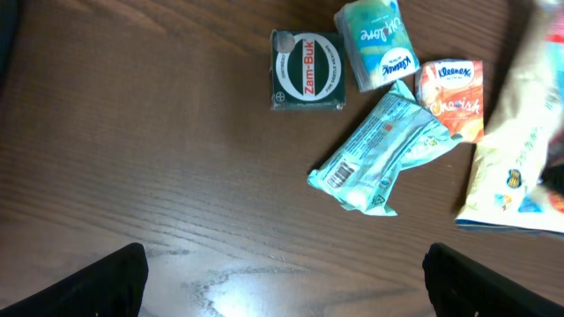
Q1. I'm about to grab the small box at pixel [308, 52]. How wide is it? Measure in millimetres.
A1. 62 millimetres

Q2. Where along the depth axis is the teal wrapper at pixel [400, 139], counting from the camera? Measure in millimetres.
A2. 241 millimetres

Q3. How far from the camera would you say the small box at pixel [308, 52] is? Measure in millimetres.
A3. 238 millimetres

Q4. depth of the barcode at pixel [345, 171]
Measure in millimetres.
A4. 244 millimetres

